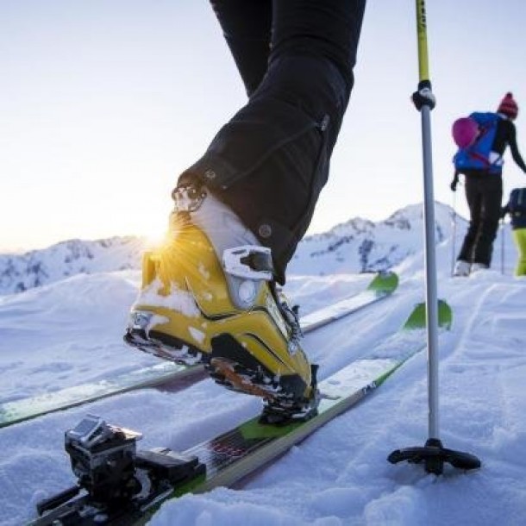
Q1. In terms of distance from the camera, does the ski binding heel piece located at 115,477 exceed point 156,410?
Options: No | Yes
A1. No

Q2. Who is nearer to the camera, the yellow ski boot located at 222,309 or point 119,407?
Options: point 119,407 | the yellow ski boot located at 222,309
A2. the yellow ski boot located at 222,309

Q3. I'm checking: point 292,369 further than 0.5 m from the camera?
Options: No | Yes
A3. Yes

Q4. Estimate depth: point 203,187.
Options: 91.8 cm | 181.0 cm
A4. 91.8 cm

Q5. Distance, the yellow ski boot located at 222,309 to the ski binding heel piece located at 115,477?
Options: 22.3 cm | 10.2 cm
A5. 22.3 cm

